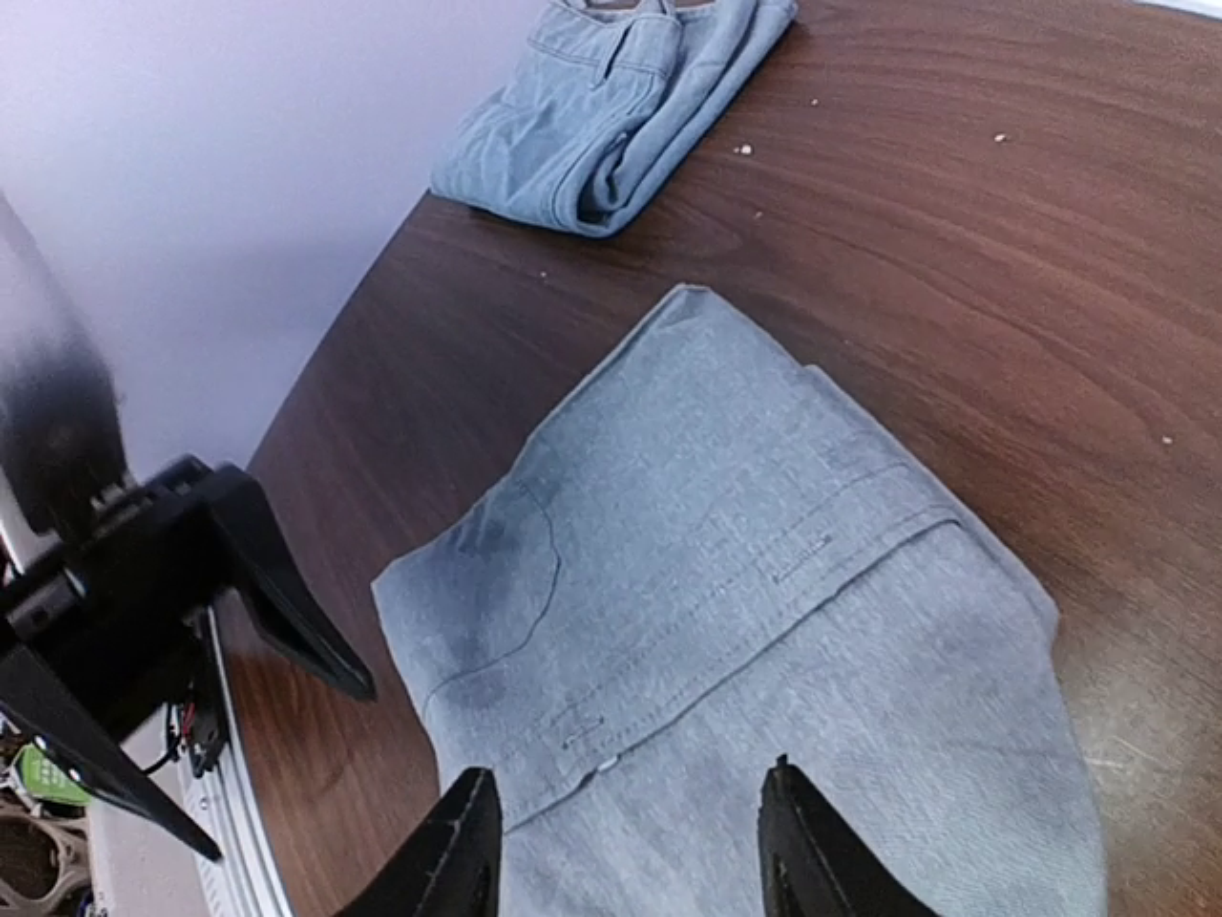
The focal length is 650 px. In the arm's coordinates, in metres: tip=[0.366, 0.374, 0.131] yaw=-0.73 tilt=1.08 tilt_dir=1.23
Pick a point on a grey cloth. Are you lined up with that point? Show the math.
Grey cloth: pixel (711, 581)
Spot straight below the gripper: (854, 787)
Gap right in the picture ≈ -0.026 m
Gap up in the picture ≈ 0.067 m
Picture right, in the arm's axes = (cos(yaw), sin(yaw)) = (cos(-0.73), sin(-0.73)) = (0.745, -0.667)
Picture up, in the arm's axes = (-sin(yaw), cos(yaw)) = (0.667, 0.745)
Move = gap right × picture right + gap up × picture up = -0.026 × (0.745, -0.667) + 0.067 × (0.667, 0.745) = (0.025, 0.067) m
New position = tip + move = (0.366, 0.374) + (0.025, 0.067) = (0.391, 0.441) m
Distance to move = √(0.025² + 0.067²) = 0.072 m
Lined up (within 0.02 m)? 0.072 ≥ 0.02, so no
